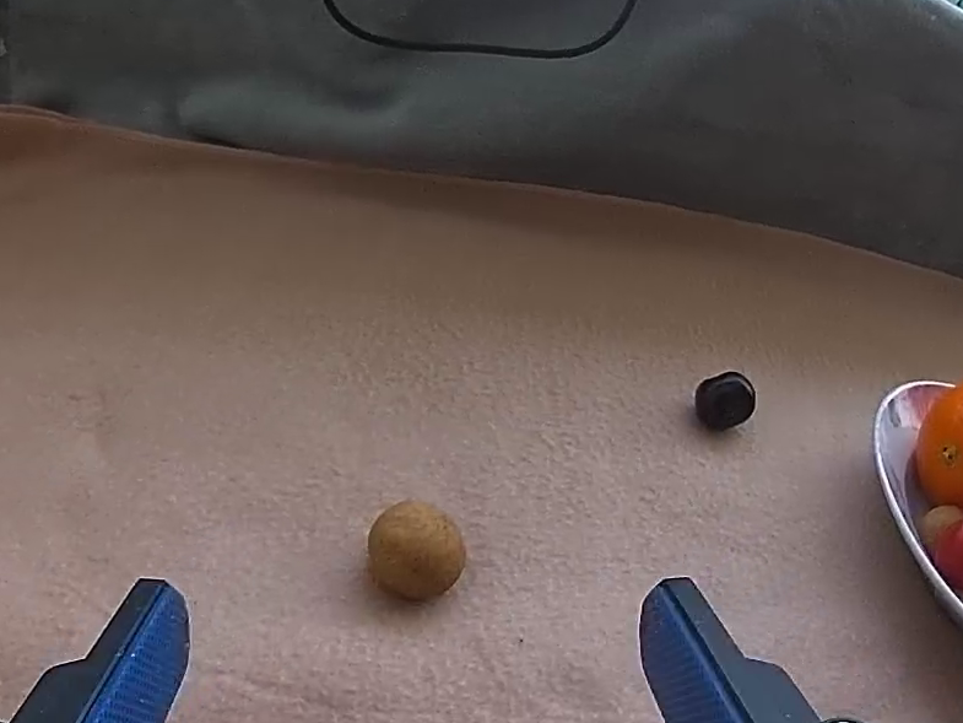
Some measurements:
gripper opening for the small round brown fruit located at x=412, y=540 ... 1 inch
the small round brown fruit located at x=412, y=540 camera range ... 8 inches
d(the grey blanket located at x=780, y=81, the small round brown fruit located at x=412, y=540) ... 12 inches
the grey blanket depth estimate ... 14 inches
